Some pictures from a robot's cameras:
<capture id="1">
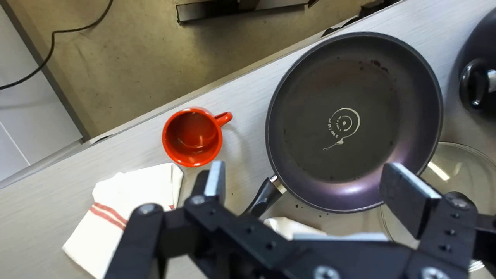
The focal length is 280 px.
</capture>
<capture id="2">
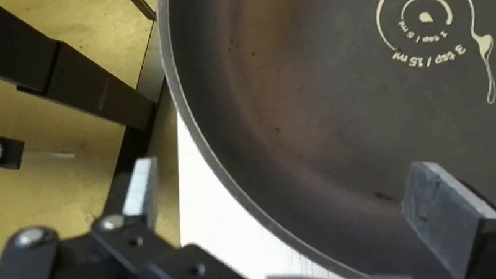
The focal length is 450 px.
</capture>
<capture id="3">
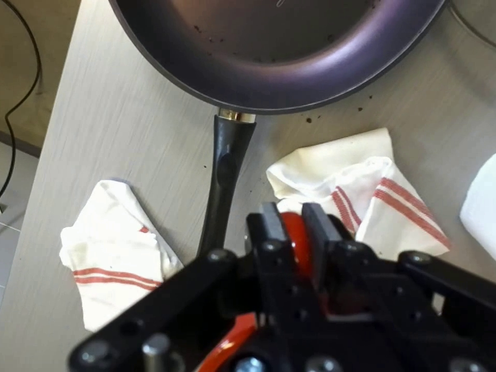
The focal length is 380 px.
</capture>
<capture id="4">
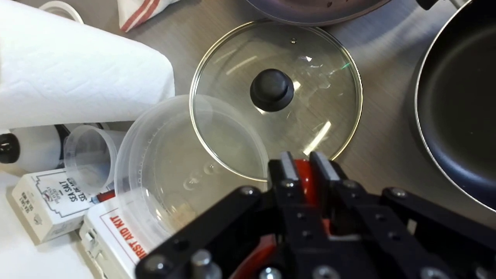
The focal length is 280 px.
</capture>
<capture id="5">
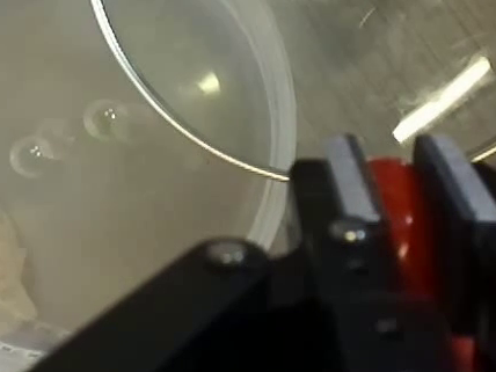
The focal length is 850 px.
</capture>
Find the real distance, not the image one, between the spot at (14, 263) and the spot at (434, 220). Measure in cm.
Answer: 39.4 centimetres
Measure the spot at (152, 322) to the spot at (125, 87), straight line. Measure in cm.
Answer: 37.3 centimetres
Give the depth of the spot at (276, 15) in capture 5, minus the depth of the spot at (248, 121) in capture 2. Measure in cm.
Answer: 15.9 centimetres
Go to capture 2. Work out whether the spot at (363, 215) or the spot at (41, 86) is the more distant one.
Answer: The spot at (41, 86)
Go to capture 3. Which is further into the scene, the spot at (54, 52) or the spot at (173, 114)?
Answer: The spot at (54, 52)
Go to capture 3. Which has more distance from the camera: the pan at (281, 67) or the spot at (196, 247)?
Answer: The spot at (196, 247)
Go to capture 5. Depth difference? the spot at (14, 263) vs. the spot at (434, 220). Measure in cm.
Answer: 35.2 centimetres
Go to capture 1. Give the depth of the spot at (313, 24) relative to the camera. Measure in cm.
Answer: 144.0 centimetres
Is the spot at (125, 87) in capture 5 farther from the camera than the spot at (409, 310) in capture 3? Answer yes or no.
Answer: Yes
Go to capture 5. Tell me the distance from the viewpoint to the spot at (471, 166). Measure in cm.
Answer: 15.6 centimetres
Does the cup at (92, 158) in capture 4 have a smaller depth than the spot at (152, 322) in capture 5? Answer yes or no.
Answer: No
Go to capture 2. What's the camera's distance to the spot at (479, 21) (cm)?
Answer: 30.5 centimetres
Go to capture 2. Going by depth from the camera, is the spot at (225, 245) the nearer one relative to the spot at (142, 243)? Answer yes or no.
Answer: No
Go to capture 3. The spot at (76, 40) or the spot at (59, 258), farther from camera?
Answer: The spot at (59, 258)
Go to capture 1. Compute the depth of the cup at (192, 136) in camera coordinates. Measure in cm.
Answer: 52.3 centimetres
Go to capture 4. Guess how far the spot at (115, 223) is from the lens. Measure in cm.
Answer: 46.6 centimetres
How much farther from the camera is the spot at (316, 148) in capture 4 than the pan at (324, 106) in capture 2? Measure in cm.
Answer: 13.6 centimetres
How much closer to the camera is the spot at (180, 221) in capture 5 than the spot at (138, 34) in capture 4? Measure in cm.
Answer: 7.7 centimetres
